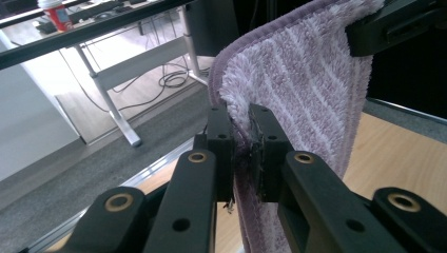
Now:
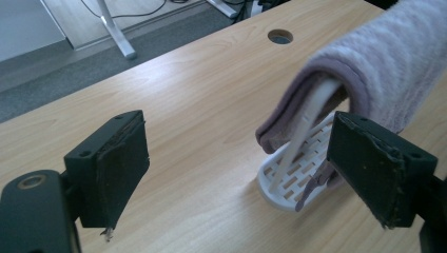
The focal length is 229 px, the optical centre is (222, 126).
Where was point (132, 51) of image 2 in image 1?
[137, 138]
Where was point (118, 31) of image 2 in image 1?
[124, 121]
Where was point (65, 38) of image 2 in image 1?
[79, 137]
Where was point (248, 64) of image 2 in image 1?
hidden
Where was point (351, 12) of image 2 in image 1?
hidden
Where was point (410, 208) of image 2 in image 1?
on the gripper
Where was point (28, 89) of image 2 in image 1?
[47, 189]
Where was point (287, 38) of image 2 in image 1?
hidden
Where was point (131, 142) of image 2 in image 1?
on the gripper
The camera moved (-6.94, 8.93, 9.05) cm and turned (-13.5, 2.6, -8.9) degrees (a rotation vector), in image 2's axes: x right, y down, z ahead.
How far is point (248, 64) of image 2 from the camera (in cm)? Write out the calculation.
Same point in image 1: hidden, so can't triangulate
Depth: about 39.1 cm
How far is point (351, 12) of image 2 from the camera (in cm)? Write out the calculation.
Same point in image 1: hidden, so can't triangulate
Depth: about 48.7 cm
